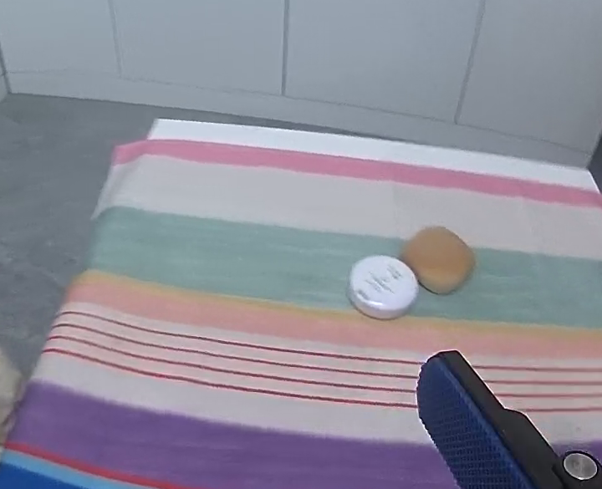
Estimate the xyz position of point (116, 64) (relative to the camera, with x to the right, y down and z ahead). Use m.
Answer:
(-0.513, -0.513, 1.328)

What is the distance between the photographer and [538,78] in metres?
1.181

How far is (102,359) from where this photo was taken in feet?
1.152

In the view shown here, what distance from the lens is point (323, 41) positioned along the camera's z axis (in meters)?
1.211

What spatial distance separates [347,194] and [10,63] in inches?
53.98

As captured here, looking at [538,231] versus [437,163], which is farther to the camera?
[437,163]

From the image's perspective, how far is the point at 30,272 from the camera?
37.90 inches

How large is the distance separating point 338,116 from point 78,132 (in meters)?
0.721

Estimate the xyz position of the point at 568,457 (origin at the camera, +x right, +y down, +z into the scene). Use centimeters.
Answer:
(4.8, 3.7, 7.6)

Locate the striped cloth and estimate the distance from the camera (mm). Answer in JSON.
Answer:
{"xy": [287, 430], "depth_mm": 335}

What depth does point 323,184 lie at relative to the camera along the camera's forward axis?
0.513 metres

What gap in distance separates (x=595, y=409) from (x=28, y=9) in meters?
1.557

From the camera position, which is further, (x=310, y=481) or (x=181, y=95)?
(x=181, y=95)

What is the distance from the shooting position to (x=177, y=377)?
0.353 m

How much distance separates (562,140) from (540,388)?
3.760 ft

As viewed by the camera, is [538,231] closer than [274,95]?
Yes

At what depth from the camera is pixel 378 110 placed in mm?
1334

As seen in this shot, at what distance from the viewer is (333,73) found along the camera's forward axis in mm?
1272

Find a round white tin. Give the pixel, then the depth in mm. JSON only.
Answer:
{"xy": [383, 285], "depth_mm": 411}
